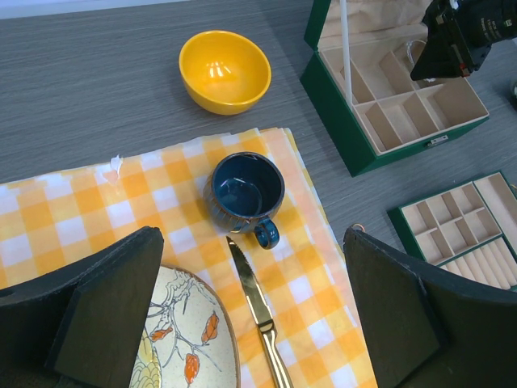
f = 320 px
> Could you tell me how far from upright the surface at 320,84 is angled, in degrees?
0
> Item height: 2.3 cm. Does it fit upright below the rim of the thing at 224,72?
yes
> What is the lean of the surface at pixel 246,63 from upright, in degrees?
29
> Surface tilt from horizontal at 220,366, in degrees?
17
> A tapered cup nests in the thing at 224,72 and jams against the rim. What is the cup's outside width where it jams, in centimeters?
10.2
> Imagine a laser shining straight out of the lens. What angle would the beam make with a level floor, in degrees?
65
